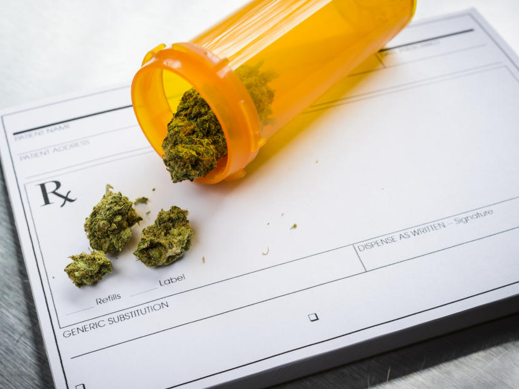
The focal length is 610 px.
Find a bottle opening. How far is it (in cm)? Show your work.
Pixel: (212, 89)
Edges: (145, 58), (256, 152)
Span in the image = √((256 − 145)² + (152 − 58)²) = 145 px
Physical span ≈ 3.7 cm
Depth = focal length × physical span ÷ span in the image = 610 × 3.7 ÷ 145 = 15.6 cm
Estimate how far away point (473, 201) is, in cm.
17.4
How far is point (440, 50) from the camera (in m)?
0.205
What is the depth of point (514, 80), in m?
0.198
